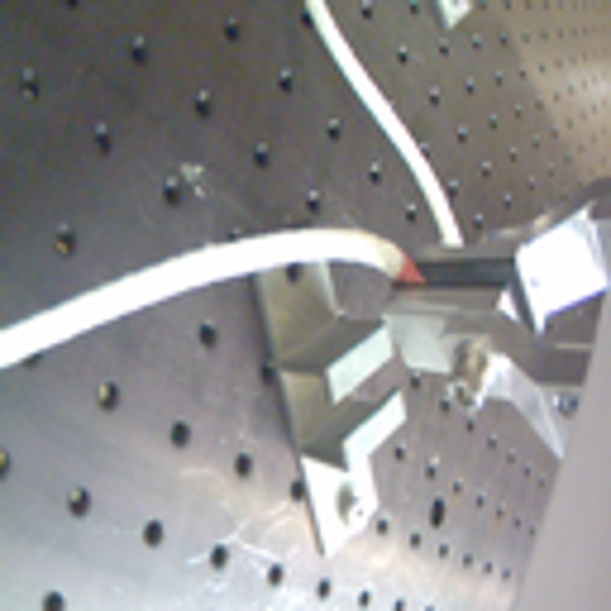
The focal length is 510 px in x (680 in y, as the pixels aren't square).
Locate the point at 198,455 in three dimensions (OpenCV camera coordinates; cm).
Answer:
(-3.2, 3.4, 15.2)

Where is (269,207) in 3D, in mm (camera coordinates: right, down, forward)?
(-11, -26, 169)

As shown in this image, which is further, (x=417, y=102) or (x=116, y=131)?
(x=417, y=102)

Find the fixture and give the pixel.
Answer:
(346, 393)

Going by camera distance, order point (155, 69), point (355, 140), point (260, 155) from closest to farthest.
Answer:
point (155, 69) < point (260, 155) < point (355, 140)

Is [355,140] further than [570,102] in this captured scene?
No

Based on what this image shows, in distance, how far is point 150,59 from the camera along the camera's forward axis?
142 millimetres

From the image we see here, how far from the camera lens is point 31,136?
121 millimetres

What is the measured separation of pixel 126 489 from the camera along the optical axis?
5.39 inches

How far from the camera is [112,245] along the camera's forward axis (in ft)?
0.45

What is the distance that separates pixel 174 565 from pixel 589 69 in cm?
41.8

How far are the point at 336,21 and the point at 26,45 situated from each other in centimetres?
11.8

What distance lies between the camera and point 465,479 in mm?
239

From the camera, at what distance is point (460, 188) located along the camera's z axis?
0.24 meters

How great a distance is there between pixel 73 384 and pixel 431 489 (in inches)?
6.30

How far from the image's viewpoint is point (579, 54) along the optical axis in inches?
13.98

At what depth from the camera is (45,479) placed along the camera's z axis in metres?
0.12

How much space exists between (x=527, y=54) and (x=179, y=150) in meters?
0.25

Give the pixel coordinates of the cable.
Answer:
(169, 284)
